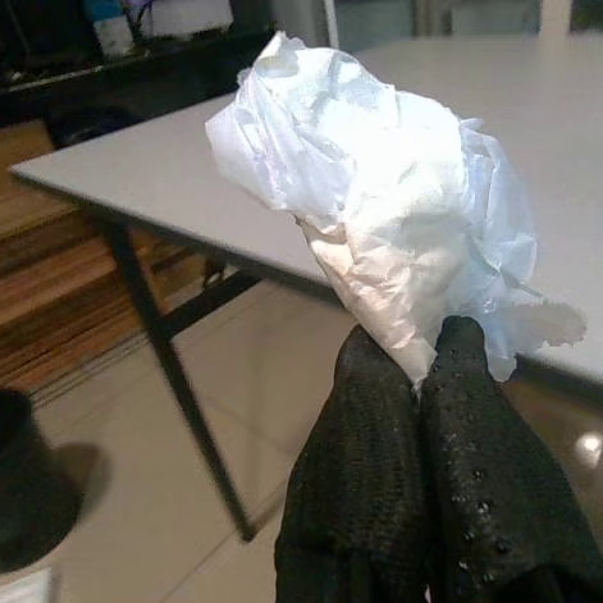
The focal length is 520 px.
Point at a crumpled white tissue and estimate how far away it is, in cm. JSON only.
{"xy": [384, 217], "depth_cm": 8.3}
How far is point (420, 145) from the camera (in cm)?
8.8
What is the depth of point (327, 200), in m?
0.086
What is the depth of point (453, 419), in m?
0.065
